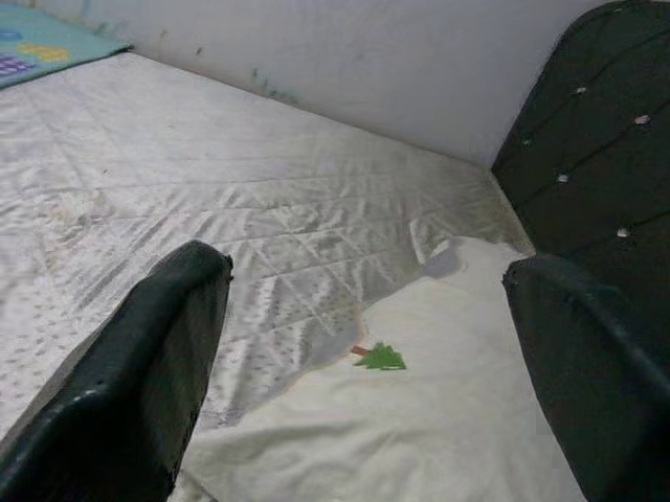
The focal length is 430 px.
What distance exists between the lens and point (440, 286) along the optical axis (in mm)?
506

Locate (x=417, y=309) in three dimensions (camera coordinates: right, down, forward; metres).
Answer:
(0.090, 0.067, 0.464)

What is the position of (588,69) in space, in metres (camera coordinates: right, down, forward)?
(0.590, -0.412, 0.986)

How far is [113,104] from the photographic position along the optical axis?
97.7 centimetres

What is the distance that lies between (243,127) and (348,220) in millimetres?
424

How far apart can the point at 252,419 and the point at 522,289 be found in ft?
1.072

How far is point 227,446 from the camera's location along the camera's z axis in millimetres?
364

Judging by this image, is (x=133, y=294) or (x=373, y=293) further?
(x=373, y=293)

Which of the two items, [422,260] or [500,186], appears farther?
[500,186]

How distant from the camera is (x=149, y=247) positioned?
0.626m

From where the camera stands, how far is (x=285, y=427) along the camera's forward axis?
0.351m

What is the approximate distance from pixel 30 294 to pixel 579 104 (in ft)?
3.643

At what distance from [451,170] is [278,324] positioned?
85.5 cm

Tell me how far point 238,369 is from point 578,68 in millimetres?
1047

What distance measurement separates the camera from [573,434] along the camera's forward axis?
77 mm

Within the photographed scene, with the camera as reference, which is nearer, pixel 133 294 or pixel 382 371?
pixel 133 294

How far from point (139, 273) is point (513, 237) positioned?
2.663 feet

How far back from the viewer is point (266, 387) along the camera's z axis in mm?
497

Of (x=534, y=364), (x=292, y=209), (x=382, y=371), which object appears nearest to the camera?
(x=534, y=364)

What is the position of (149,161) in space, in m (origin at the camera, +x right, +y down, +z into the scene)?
(-0.356, -0.165, 0.822)

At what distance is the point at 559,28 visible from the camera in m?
1.150

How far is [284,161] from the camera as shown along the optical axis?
38.87 inches

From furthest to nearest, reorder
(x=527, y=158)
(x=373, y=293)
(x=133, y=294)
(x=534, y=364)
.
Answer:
(x=527, y=158) → (x=373, y=293) → (x=534, y=364) → (x=133, y=294)
